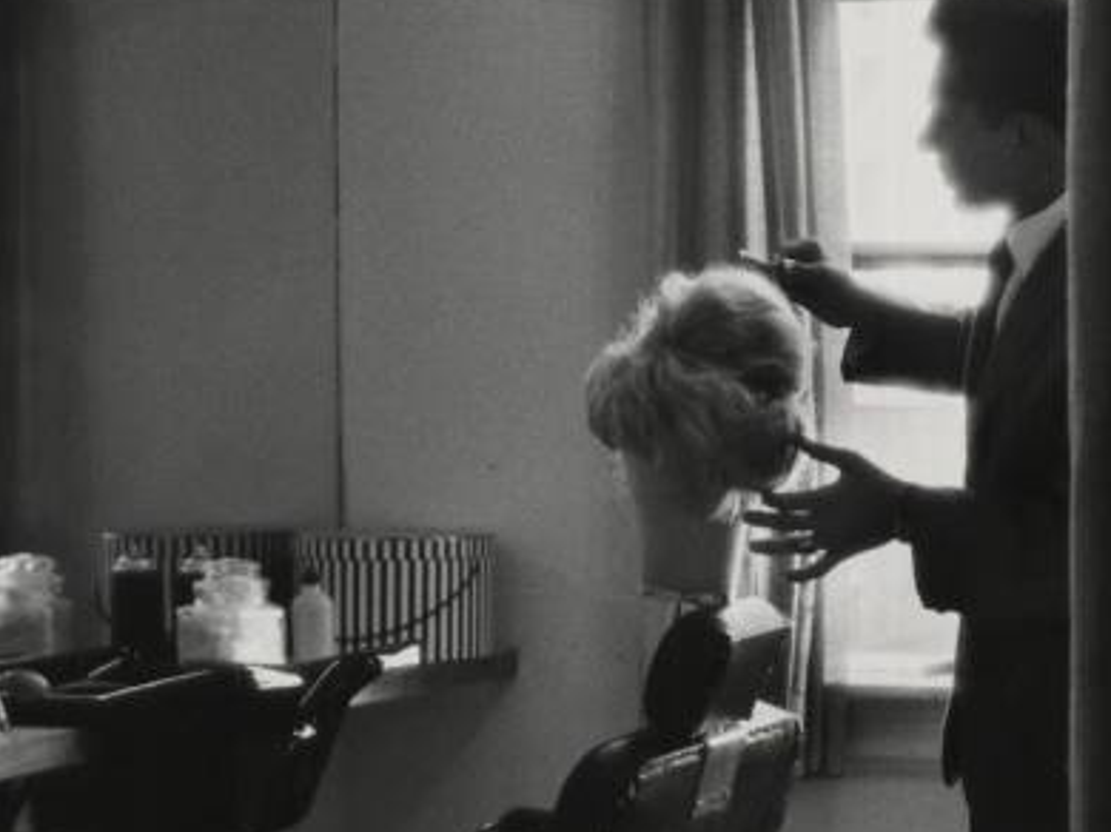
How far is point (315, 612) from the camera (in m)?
3.498
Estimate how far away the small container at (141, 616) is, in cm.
320.9
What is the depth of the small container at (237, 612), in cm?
328.1
